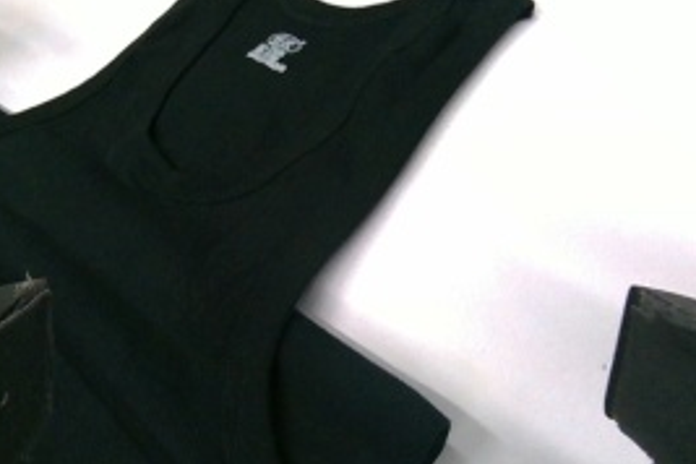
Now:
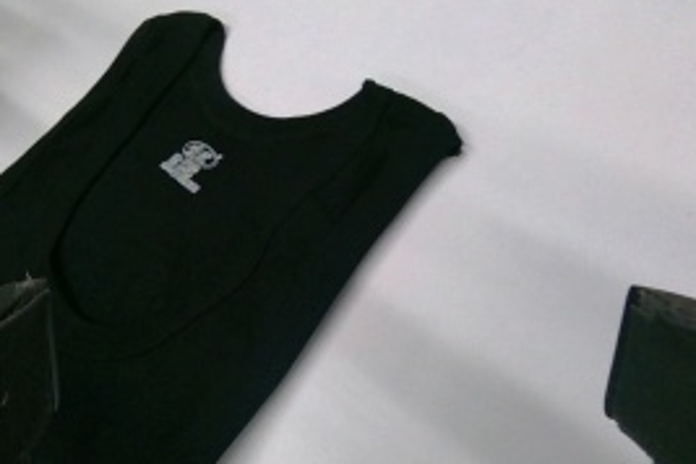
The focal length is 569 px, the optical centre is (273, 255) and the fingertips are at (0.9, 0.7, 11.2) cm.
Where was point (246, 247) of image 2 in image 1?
[334, 106]
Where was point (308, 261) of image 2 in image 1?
[395, 110]
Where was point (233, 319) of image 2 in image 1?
[327, 160]
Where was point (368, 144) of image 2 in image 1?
[443, 18]
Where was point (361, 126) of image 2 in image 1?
[436, 4]
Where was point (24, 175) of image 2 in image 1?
[117, 74]
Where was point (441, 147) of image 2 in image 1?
[513, 12]
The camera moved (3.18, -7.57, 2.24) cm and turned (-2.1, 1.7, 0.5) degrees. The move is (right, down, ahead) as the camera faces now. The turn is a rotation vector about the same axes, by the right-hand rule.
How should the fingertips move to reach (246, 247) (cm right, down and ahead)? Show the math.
Same point in image 1: (334, 106)
Lens distortion: small
Without the rotation = (334, 106) rotated by (2.1, -1.7, -0.5) degrees = (316, 83)
Disparity in y = 83 − 247 = -164 px
Pixels from centre = 83 − 255 = -172 px
Depth = (focal length × move down − pixels from centre × move ahead) ÷ disparity = (569 × (-7.57) − (-172) × 2.24) ÷ (-164) = (-4307.33 − (-385.28)) ÷ (-164) = -3922.05 ÷ (-164) = 23.9 cm
Right of the camera = (x − centre x) × depth ÷ focal length = (246 − 273) × 23.9 ÷ 569 = -1.1 cm
Down from the camera = (y − centre y) × depth ÷ focal length = (247 − 255) × 23.9 ÷ 569 = -0.3 cm
Offset = (right, down, depth) − fingertips = (-1.1, -0.3, 23.9) − (0.9, 0.7, 11.2) = (-2.0, -1.0, 12.7) cm
Between the fingers? no
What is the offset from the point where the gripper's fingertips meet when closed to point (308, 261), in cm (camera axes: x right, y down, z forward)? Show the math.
Same point in image 1: (395, 110)
Lens distortion: small
Without the rotation = (395, 110) rotated by (2.1, -1.7, -0.5) degrees = (377, 88)
Disparity in y = 88 − 261 = -173 px
Pixels from centre = 88 − 255 = -167 px
Depth = (focal length × move down − pixels from centre × move ahead) ÷ disparity = (569 × (-7.57) − (-167) × 2.24) ÷ (-173) = (-4307.33 − (-374.08)) ÷ (-173) = -3933.25 ÷ (-173) = 22.7 cm
Right of the camera = (x − centre x) × depth ÷ focal length = (308 − 273) × 22.7 ÷ 569 = 1.4 cm
Down from the camera = (y − centre y) × depth ÷ focal length = (261 − 255) × 22.7 ÷ 569 = 0.2 cm
Offset = (right, down, depth) − fingertips = (1.4, 0.2, 22.7) − (0.9, 0.7, 11.2) = (0.5, -0.5, 11.5) cm
Between the fingers? no
